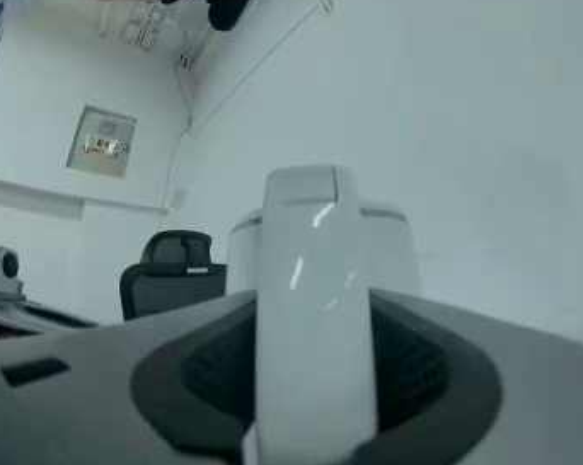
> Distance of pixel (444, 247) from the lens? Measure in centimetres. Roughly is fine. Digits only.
53
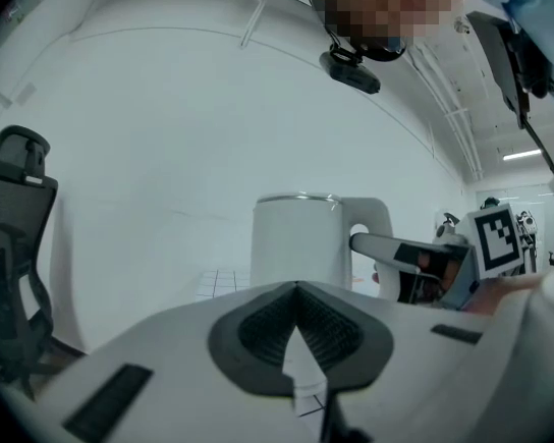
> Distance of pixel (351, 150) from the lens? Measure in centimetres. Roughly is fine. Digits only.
79
